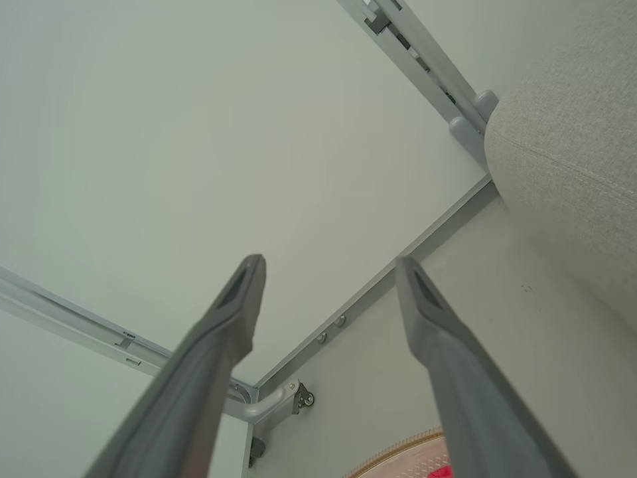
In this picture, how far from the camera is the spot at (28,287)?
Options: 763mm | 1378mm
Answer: 763mm
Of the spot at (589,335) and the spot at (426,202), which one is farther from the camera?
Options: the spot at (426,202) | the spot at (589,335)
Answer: the spot at (426,202)
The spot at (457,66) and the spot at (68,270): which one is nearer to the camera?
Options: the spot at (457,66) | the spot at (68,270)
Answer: the spot at (457,66)
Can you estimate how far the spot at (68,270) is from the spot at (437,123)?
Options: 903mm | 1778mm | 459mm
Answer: 903mm
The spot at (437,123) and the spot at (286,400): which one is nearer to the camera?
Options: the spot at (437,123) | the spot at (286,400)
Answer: the spot at (437,123)
